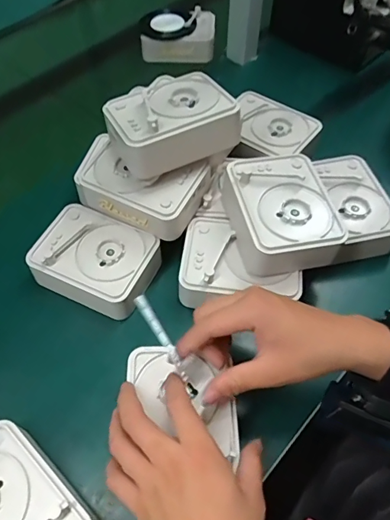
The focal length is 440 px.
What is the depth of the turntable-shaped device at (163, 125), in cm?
46.3
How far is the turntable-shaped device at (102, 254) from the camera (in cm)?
48.7
